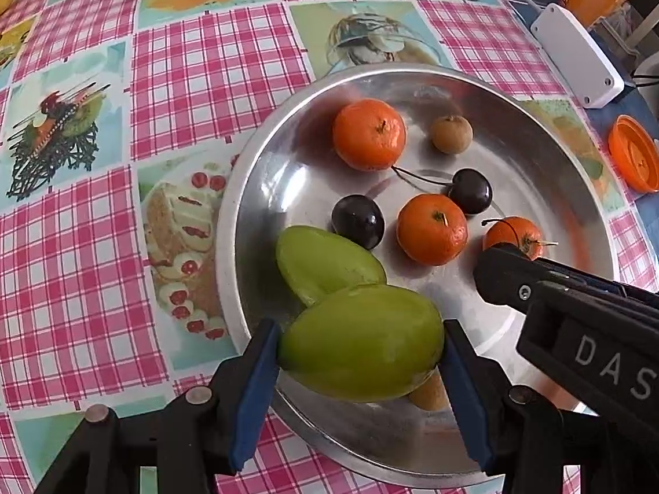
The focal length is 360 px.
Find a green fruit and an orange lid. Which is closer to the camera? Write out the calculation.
Green fruit: at (326, 265), depth ≈ 15.1 cm
Orange lid: at (636, 155), depth ≈ 28.2 cm
Compare the depths: 15.1 < 28.2
Closer: green fruit
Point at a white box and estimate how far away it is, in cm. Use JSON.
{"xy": [578, 54], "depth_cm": 26.9}
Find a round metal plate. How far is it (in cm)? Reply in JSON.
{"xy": [544, 163], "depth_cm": 21.8}
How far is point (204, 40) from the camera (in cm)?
21.5
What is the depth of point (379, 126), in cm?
17.6
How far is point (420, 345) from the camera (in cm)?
9.9
